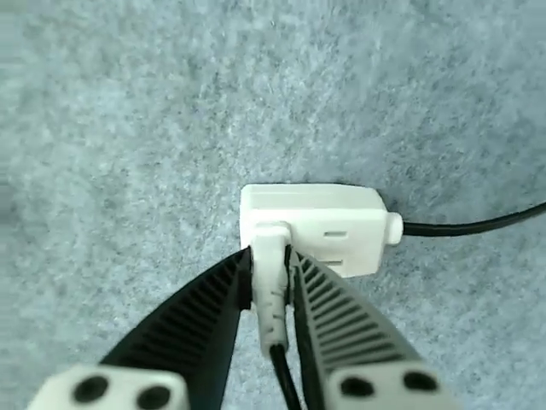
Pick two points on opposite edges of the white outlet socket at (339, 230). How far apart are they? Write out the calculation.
True size ≈ 5.3 cm
Edge pixels: (240, 223), (401, 235)
Size in pixels = √((401 − 240)² + (235 − 223)²) = 161 px
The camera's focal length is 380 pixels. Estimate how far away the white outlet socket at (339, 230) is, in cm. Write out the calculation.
Distance from the camera = focal length × true size ÷ size in pixels = 380 × 5.3 ÷ 161 = 12.5 cm
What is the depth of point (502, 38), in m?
0.112
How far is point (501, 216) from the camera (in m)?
0.150
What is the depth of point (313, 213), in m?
0.120
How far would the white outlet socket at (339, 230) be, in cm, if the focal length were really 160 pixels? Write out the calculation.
Distance from the camera = focal length × true size ÷ size in pixels = 160 × 5.3 ÷ 161 = 5.3 cm
